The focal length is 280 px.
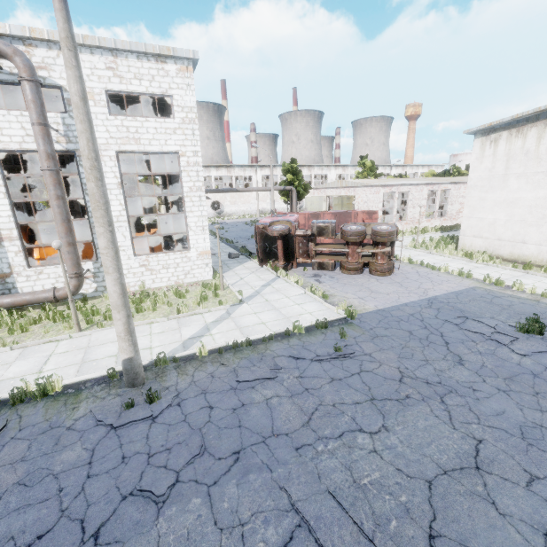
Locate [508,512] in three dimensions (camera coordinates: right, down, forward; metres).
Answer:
(3.57, 3.64, 4.36)

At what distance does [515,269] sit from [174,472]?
757 inches

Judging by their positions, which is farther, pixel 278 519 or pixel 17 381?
pixel 17 381

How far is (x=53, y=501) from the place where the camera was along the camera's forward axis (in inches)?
185

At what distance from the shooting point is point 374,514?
4387 millimetres

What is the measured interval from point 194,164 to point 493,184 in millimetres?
18297

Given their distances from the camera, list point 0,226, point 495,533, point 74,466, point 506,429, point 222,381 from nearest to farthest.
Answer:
point 495,533, point 74,466, point 506,429, point 222,381, point 0,226

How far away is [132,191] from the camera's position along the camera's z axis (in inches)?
1173

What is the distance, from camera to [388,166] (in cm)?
6980

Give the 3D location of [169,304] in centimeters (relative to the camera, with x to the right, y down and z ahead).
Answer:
(-465, 139, 1263)

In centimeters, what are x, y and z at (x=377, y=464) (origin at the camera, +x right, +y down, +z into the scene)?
(187, 347, 516)

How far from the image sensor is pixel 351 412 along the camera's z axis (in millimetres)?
6381

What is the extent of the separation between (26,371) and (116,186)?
8890mm

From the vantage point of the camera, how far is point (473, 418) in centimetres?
611

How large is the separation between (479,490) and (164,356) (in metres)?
7.65

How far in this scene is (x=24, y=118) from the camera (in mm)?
11735

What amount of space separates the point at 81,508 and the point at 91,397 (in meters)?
3.01

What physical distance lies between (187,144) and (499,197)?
18886 millimetres

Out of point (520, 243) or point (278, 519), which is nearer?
point (278, 519)

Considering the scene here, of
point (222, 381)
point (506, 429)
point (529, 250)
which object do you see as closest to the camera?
point (506, 429)

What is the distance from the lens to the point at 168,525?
14.2ft

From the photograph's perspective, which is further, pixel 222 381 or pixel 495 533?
pixel 222 381

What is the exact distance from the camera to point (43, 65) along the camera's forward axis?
1159 centimetres
